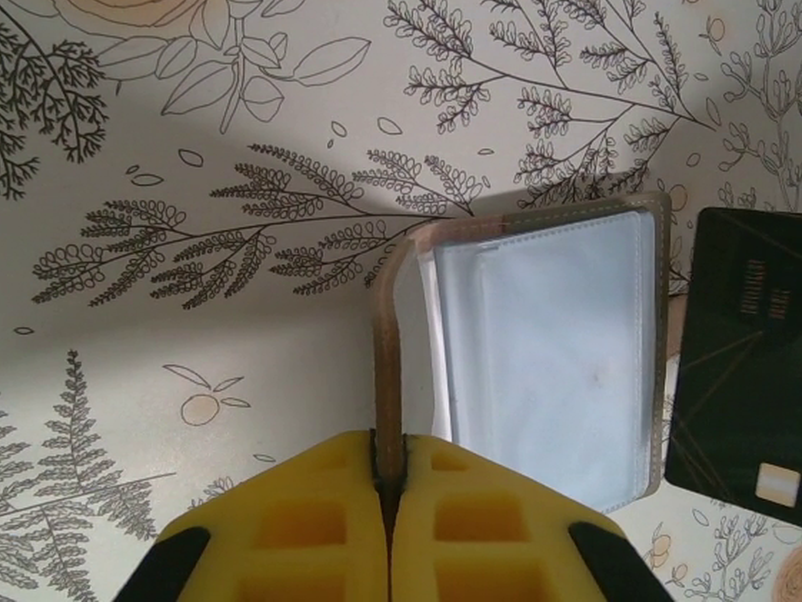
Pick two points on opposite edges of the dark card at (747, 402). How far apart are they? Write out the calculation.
Actual size ≈ 8.4 cm
Edge pixels: (747, 210), (747, 509)
Size in pixels = 509 - 210 = 299 px
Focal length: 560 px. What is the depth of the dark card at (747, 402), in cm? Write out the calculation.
Depth = focal length · actual size / size in pixels = 560 · 8.4 / 299 = 15.7 cm
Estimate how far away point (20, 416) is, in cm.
11.5
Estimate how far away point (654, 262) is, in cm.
16.6
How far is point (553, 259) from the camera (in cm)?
15.0
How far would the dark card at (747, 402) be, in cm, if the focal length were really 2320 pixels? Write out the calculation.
Depth = focal length · actual size / size in pixels = 2320 · 8.4 / 299 = 65.2 cm
